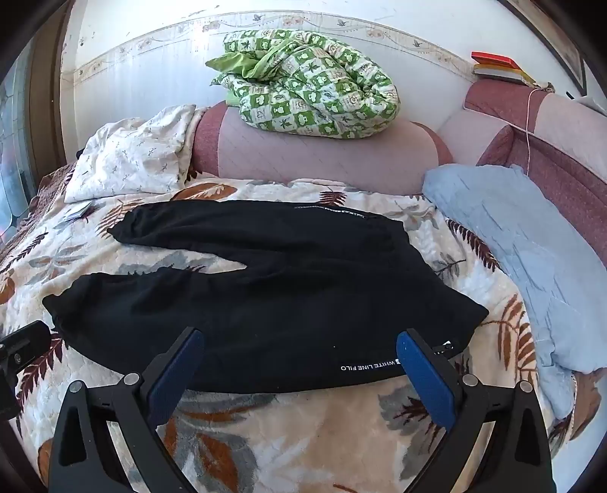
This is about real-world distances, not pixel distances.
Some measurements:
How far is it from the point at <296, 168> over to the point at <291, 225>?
around 26.6 centimetres
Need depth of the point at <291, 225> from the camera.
around 37.2 centimetres
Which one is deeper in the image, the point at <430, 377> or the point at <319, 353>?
the point at <319, 353>
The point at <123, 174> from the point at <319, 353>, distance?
around 58.5 centimetres
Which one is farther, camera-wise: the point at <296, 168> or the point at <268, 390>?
the point at <296, 168>
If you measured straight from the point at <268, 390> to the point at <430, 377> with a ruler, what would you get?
around 12.9 centimetres
